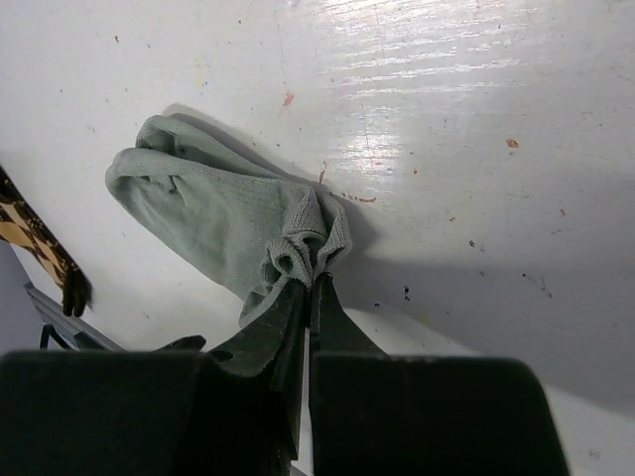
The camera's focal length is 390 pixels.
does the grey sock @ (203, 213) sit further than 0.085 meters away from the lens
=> yes
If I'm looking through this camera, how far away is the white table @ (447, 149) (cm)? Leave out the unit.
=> 10.6
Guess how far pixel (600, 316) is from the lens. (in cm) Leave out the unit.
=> 10.1
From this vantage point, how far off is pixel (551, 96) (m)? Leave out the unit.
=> 0.086
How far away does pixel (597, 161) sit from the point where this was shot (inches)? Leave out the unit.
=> 3.4
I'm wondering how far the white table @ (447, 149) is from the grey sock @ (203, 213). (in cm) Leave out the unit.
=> 11.7
